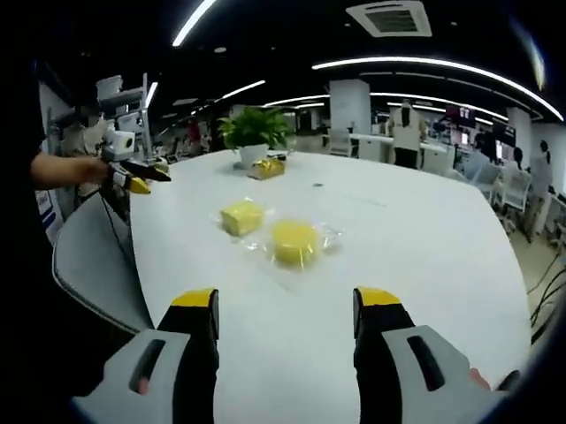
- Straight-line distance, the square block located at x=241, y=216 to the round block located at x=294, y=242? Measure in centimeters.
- Roughly 14.0 cm in a straight line.
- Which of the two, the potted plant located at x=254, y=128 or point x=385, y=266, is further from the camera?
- The potted plant located at x=254, y=128, by depth.
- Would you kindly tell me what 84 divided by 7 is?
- 84 divided by 7 is 12.
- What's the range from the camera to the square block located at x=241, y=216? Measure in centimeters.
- 37.8 cm.
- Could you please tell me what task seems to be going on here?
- Possibly picking up wrapped items with grippers.
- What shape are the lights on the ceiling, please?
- Most of them are long, thin strips.
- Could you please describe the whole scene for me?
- A gripper with yellow-tipped fingers is held over a white table in a large, open office with a dark ceiling and long strip lights. On the table are a few yellow items, some in clear wrapping, and a green plant in a white pot. Several people can be seen in the background, and an arm reaches in from the left with another gripping tool.
